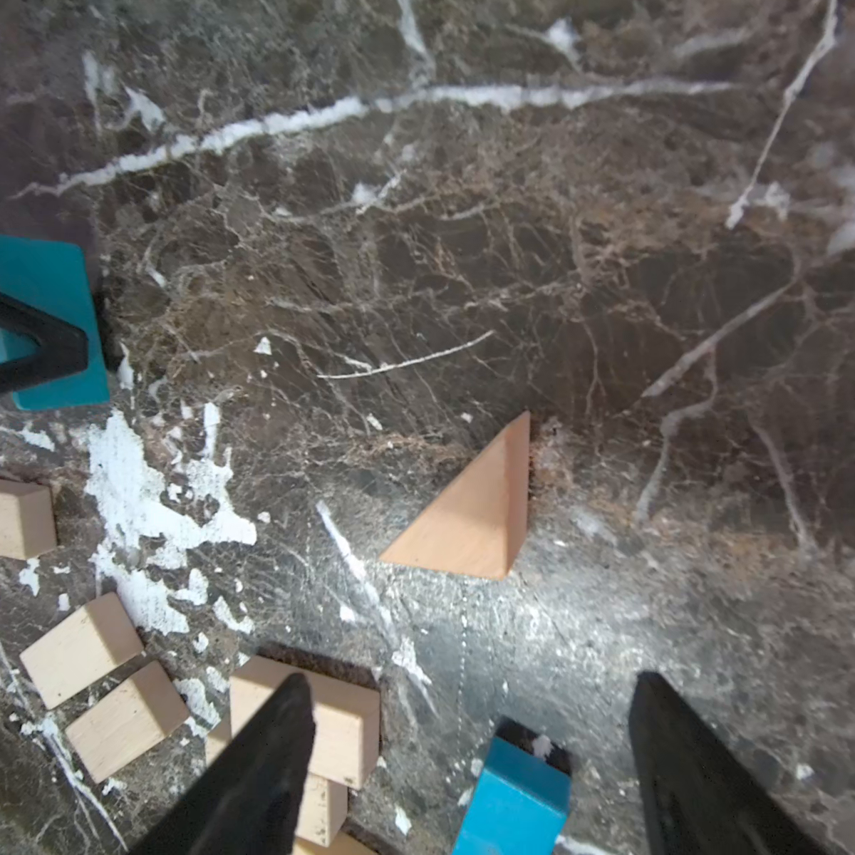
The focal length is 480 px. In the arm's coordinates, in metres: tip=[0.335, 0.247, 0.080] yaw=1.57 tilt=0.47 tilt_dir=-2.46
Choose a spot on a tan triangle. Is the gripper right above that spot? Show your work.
Tan triangle: at (476, 518)
Where the gripper would land: (535, 570)
Error right in the picture ≈ -0.011 m
Error up in the picture ≈ 0.024 m
Picture right, in the arm's axes = (cos(yaw), sin(yaw)) = (cos(1.57), sin(1.57)) = (0.001, 1.000)
Picture up, in the arm's axes = (-sin(yaw), cos(yaw)) = (-1.000, 0.001)
Move = error right × picture right + error up × picture up = -0.011 × (0.001, 1.000) + 0.024 × (-1.000, 0.001) = (-0.024, -0.011) m
Goal = tip + move = (0.335, 0.247) + (-0.024, -0.011) = (0.311, 0.236) m
Distance to move = √((-0.024)² + (-0.011)²) = 0.026 m
Lined up (within 0.02 m)? 0.026 ≥ 0.02, so no
